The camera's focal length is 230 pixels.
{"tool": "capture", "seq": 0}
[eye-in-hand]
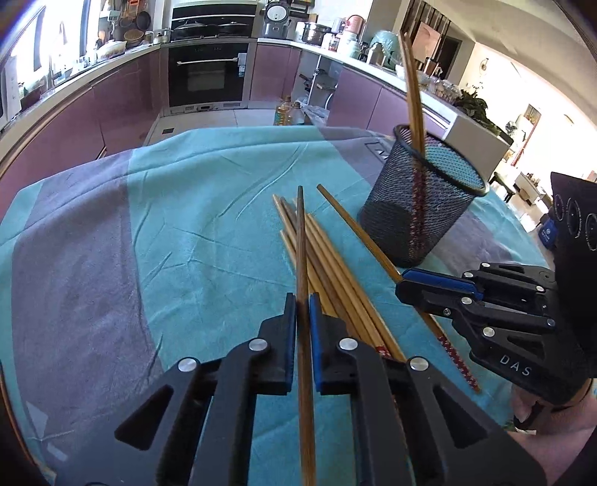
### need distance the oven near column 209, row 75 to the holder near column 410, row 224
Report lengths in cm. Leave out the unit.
224.5

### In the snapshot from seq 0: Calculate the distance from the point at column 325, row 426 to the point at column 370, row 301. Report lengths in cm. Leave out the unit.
8.7

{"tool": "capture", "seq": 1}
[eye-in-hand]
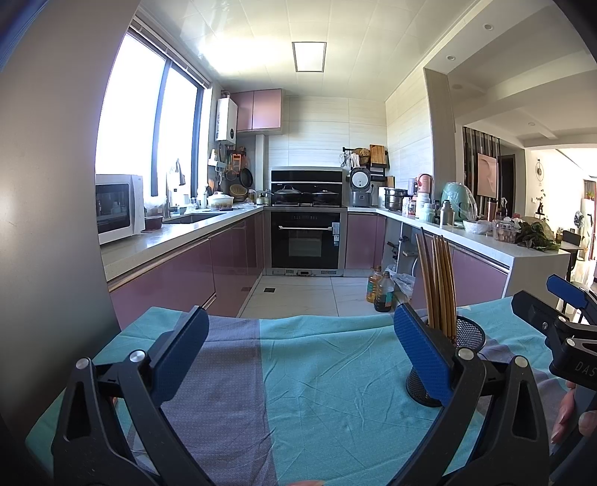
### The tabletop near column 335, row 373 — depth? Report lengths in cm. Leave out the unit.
26.8

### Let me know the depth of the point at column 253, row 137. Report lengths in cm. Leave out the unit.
263.4

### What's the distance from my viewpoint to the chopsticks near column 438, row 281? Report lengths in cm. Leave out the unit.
26.4

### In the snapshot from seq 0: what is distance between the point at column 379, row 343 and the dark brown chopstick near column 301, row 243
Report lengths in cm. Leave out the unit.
7.8

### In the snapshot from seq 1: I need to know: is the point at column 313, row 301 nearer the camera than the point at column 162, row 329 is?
no

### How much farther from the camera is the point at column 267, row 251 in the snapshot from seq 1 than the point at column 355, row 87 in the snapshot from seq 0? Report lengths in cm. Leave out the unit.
150.6

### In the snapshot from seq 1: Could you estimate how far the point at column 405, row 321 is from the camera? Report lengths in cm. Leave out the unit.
9.7

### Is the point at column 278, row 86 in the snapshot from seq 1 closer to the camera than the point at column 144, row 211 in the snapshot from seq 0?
no

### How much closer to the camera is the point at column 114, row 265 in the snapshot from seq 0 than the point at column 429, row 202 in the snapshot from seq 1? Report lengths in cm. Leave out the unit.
151.8

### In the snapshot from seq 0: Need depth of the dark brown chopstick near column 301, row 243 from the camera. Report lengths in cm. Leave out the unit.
14.6

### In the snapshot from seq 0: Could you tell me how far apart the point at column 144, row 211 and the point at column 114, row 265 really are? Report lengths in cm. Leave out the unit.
5.2

